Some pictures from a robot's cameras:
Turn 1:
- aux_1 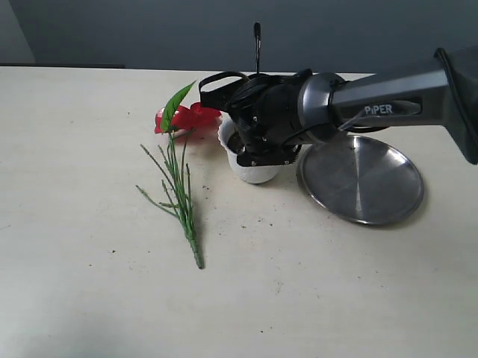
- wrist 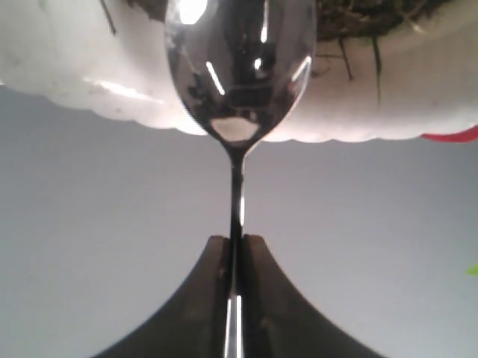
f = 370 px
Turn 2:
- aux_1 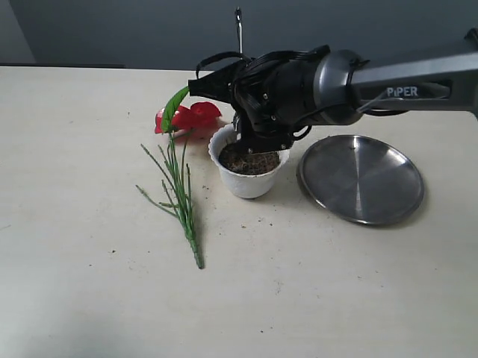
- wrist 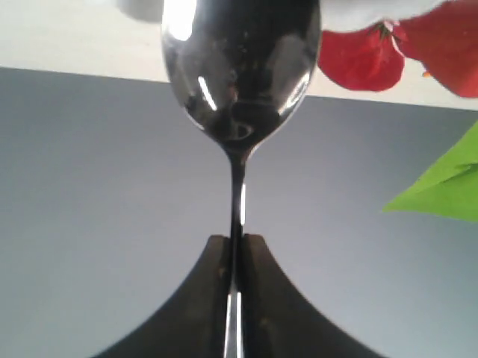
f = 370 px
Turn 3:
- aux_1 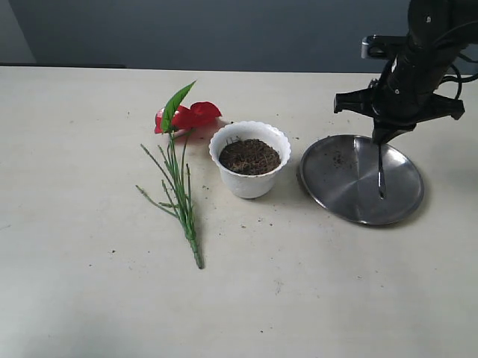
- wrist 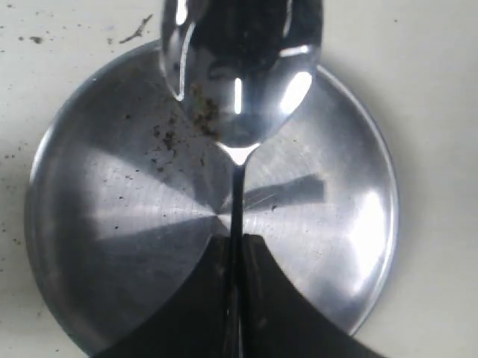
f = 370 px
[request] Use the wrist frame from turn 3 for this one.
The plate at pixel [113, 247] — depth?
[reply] Approximately 21.4 cm.
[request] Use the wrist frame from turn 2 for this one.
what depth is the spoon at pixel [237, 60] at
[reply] Approximately 9.9 cm.
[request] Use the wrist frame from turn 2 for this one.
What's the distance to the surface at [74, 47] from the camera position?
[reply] Approximately 31.8 cm.
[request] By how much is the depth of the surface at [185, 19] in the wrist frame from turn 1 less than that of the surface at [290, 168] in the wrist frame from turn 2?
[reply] 63.4 cm.
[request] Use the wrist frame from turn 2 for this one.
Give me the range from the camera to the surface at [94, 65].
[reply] Approximately 35.7 cm.
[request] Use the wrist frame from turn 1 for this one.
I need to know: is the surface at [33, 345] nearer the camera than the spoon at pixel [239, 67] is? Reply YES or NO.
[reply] NO.
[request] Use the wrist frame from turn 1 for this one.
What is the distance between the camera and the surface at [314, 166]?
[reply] Approximately 71.0 cm.
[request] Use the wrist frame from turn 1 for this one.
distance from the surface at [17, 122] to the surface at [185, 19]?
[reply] Approximately 72.5 cm.
